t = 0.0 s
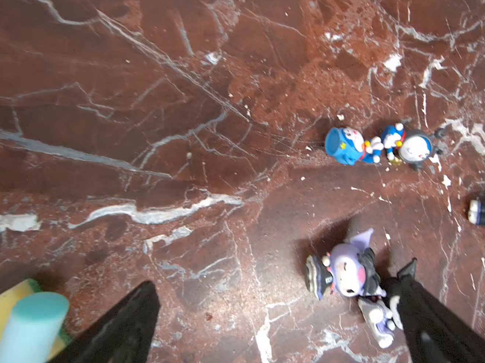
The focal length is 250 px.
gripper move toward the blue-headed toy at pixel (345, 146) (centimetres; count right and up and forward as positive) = (+6, +0, +12)
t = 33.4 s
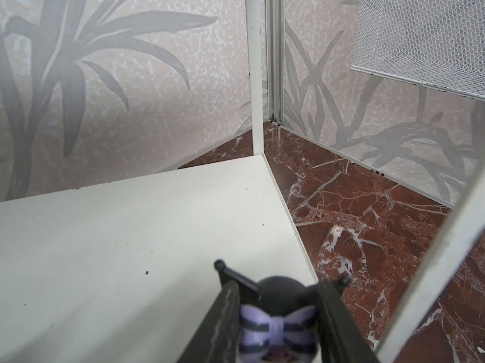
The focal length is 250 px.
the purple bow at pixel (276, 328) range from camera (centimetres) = 9
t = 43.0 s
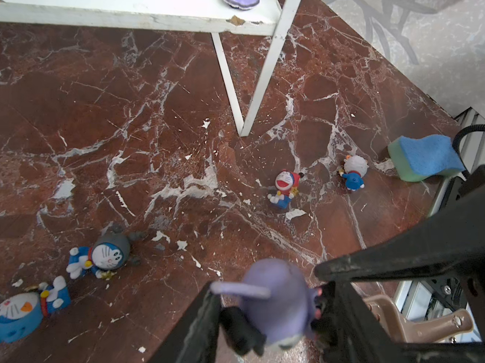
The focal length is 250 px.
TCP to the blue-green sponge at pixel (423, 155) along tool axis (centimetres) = 28
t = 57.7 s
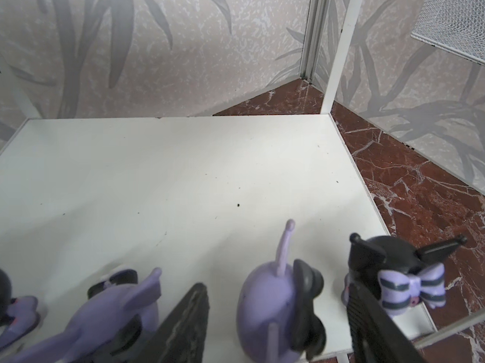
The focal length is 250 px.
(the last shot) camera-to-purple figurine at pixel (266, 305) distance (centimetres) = 9
